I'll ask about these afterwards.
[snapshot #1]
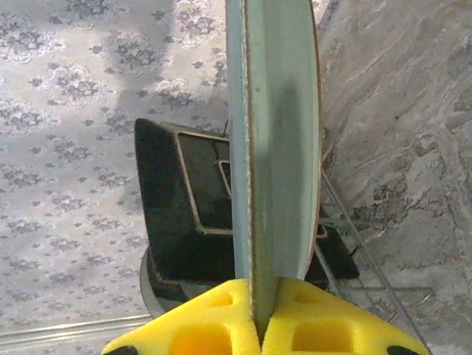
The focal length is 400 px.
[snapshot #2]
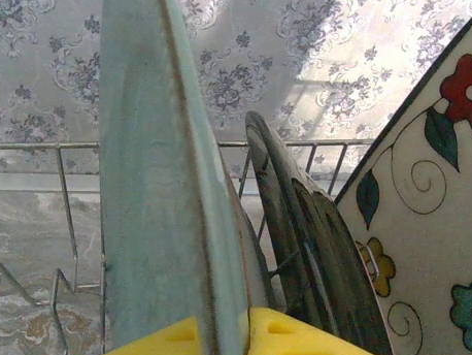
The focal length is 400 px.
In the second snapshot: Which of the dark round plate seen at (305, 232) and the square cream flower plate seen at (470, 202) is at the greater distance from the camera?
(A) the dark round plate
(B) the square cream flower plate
(B)

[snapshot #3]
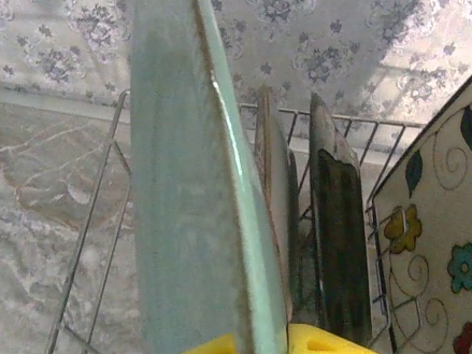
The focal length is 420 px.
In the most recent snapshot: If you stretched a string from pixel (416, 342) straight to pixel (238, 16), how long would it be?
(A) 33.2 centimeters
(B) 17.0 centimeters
(A)

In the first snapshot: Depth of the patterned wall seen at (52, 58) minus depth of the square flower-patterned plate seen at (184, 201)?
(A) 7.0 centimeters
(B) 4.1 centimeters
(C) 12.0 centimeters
(C)

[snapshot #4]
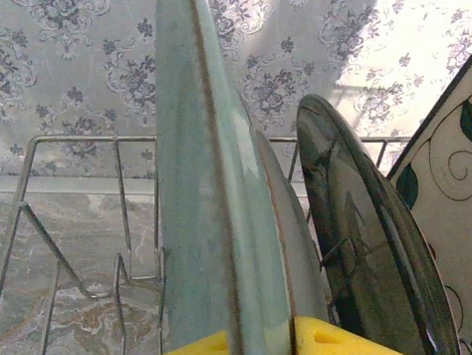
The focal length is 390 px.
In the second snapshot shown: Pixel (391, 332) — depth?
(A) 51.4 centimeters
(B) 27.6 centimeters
(B)

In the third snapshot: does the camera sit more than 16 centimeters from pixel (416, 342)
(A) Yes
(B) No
(A)

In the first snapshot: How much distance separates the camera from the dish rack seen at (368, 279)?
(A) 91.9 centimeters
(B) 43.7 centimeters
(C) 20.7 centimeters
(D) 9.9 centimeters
(B)

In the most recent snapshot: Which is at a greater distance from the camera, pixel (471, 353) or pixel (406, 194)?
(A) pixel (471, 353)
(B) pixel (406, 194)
(B)

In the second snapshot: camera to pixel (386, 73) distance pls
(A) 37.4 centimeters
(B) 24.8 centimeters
(A)

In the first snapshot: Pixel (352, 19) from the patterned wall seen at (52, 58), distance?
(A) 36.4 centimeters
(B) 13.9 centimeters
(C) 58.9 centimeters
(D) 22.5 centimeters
(A)

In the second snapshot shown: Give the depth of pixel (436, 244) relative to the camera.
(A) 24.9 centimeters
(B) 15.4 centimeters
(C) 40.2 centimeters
(A)

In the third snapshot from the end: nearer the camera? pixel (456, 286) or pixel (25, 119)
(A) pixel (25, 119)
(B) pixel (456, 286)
(B)

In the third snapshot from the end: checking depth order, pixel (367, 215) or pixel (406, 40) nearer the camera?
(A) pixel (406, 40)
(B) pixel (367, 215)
(B)

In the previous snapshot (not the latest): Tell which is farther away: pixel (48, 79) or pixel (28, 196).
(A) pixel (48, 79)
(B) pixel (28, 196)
(A)

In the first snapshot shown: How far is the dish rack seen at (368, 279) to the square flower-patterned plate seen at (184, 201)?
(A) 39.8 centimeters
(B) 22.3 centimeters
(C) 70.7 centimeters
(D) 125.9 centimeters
(B)

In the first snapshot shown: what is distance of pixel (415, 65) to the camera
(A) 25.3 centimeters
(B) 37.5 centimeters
(B)

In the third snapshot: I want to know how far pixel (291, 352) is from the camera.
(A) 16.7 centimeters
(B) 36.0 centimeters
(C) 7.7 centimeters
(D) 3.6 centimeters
(C)

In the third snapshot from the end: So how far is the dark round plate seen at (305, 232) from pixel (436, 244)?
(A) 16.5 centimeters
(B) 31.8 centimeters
(A)

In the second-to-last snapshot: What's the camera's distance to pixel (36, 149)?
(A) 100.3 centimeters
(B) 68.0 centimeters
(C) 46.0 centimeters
(C)

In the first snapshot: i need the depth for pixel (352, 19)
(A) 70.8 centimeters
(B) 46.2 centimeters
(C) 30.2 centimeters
(B)

